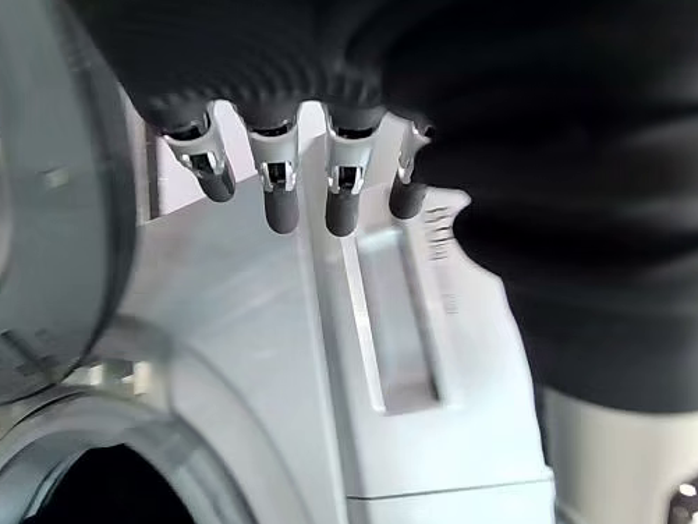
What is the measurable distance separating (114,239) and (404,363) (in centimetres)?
16.7

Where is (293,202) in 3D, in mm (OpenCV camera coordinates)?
(-24, -25, 185)

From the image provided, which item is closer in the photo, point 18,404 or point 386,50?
point 386,50

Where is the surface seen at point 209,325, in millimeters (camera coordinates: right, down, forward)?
(-92, 42, 279)

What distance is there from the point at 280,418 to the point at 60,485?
22.7cm

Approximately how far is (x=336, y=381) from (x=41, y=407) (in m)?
0.237

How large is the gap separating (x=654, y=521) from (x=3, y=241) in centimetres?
27.1

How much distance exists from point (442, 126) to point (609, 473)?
0.210 ft

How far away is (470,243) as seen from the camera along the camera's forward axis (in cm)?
7.6

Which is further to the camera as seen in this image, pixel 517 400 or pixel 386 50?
pixel 517 400

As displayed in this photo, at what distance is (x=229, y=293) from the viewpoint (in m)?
0.280

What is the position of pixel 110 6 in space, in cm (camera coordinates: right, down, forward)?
(-3.7, -3.9, 6.6)

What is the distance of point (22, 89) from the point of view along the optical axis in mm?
170

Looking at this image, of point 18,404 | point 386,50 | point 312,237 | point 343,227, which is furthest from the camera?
point 18,404

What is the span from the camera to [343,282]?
0.848 feet

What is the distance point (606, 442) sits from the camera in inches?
2.88

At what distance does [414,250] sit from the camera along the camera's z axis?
0.824 feet

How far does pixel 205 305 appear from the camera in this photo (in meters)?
0.283

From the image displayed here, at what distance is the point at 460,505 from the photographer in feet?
0.713

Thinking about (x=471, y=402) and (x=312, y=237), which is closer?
(x=471, y=402)

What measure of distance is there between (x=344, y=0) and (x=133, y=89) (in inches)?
2.07

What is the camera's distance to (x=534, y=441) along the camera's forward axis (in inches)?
8.49

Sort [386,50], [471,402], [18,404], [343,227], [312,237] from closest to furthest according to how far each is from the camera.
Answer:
1. [386,50]
2. [343,227]
3. [471,402]
4. [312,237]
5. [18,404]
